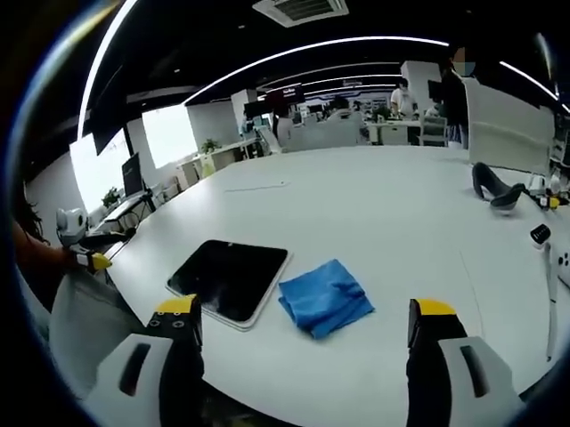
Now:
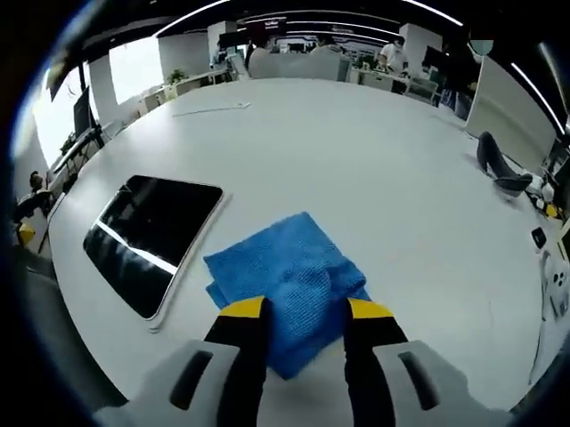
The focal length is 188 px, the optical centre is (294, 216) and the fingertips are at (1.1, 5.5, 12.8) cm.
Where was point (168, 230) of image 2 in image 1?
[251, 275]
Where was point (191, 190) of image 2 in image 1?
[263, 251]
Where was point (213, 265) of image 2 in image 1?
[283, 288]
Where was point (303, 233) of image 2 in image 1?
[333, 270]
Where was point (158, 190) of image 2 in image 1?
[235, 251]
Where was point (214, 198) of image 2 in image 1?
[281, 255]
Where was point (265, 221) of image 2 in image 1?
[315, 265]
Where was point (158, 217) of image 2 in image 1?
[241, 267]
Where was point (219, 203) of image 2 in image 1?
[287, 258]
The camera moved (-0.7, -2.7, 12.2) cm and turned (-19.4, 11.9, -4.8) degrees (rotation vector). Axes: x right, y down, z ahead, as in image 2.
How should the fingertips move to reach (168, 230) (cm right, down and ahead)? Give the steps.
Match in image 1: (251, 275)
Lens distortion: too large to triangulate
Depth ≈ 16.0 cm
Right of the camera ≈ -12.9 cm
Down from the camera ≈ 1.5 cm
Offset = (right, down, depth) - fingertips = (-12.9, 1.5, 16.0) - (1.1, 5.5, 12.8) = (-14.0, -4.0, 3.2) cm
Between the fingers? no
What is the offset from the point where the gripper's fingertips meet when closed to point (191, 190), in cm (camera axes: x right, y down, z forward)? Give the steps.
Match in image 1: (263, 251)
Lens distortion: too large to triangulate
Depth ≈ 19.8 cm
Right of the camera ≈ -12.4 cm
Down from the camera ≈ -3.1 cm
Offset = (right, down, depth) - fingertips = (-12.4, -3.1, 19.8) - (1.1, 5.5, 12.8) = (-13.5, -8.6, 7.0) cm
Between the fingers? no
